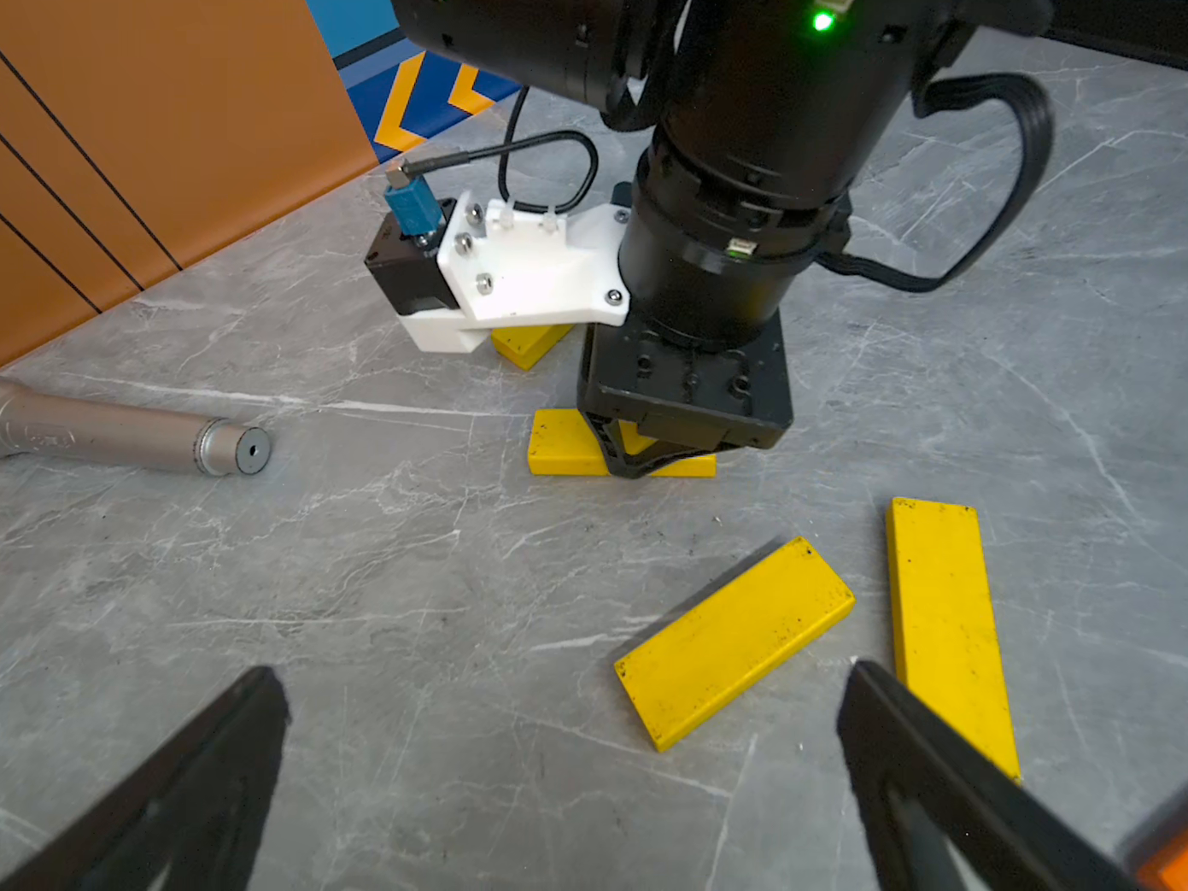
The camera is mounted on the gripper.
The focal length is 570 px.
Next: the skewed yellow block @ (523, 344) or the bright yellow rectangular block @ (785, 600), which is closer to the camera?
Of the skewed yellow block @ (523, 344) and the bright yellow rectangular block @ (785, 600), the lower depth value goes to the bright yellow rectangular block.
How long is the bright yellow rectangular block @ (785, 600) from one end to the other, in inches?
In real life, the bright yellow rectangular block @ (785, 600) is about 3.6 in long.
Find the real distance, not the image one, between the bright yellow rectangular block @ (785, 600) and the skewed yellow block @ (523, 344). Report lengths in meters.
In the real scene, the bright yellow rectangular block @ (785, 600) and the skewed yellow block @ (523, 344) are separated by 0.183 m, point to point.
